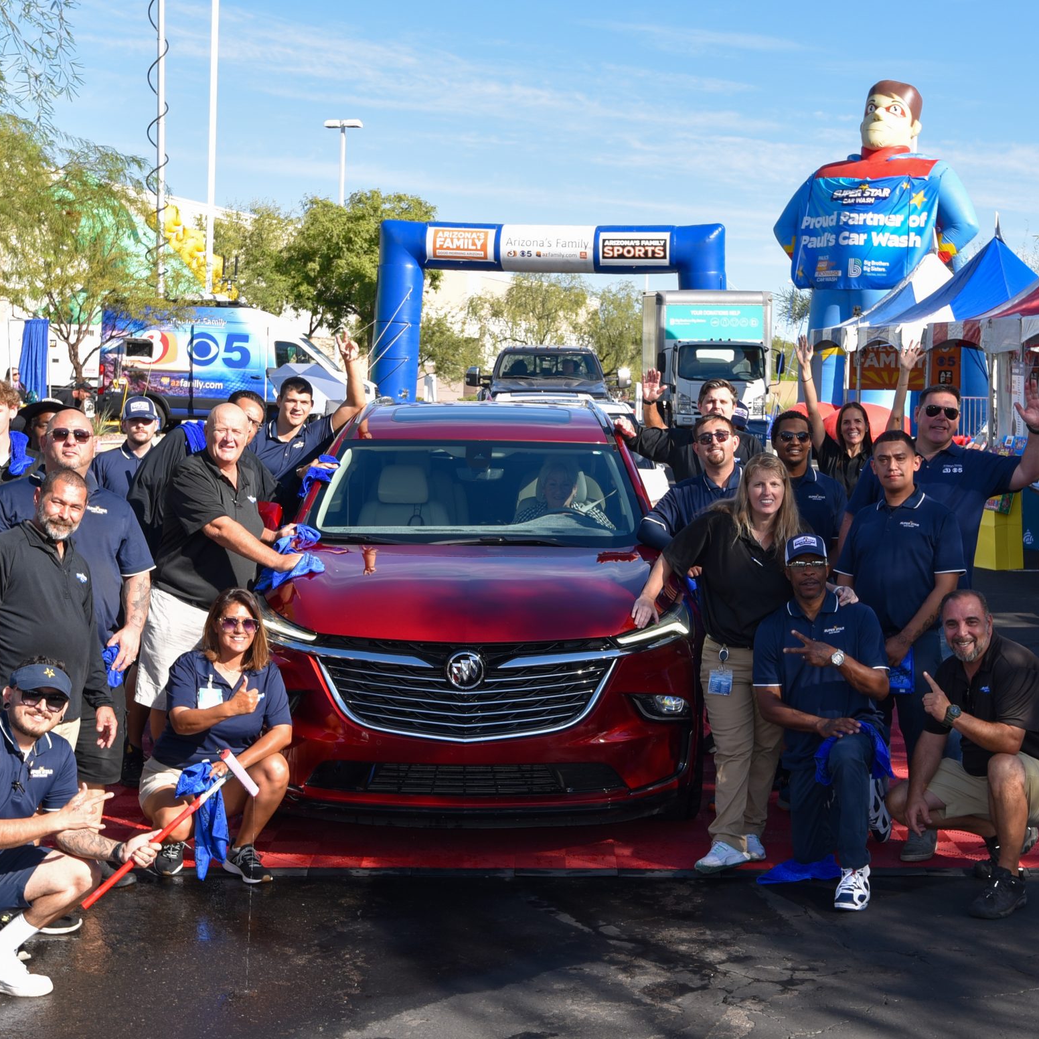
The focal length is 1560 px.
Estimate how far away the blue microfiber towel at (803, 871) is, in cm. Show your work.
Edge pixels: (757, 877), (841, 871)
Physical span ≈ 31.9 cm
Apparent span = √((841 − 757)² + (877 − 871)²) = 84 px
Distance from the camera = focal length × physical span ÷ apparent span = 1560 × 31.9 ÷ 84 = 592.4 cm
